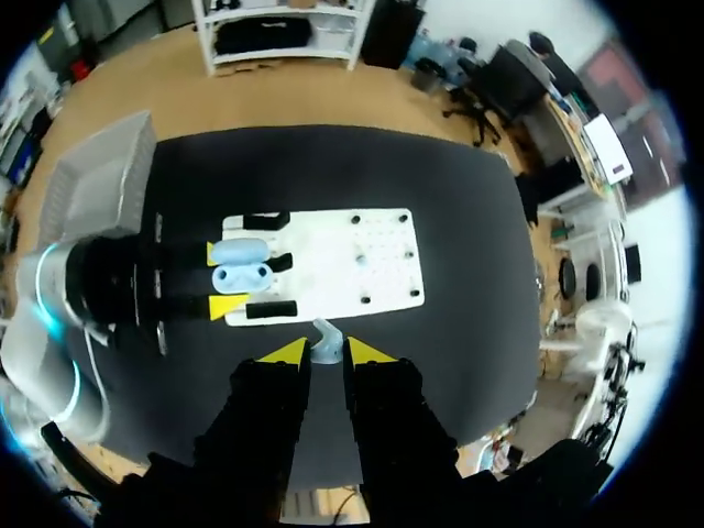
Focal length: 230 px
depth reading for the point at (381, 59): 141.9 cm
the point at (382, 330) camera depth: 32.9 cm
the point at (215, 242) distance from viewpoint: 31.4 cm
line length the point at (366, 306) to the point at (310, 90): 158.6 cm
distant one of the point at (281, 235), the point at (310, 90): the point at (310, 90)
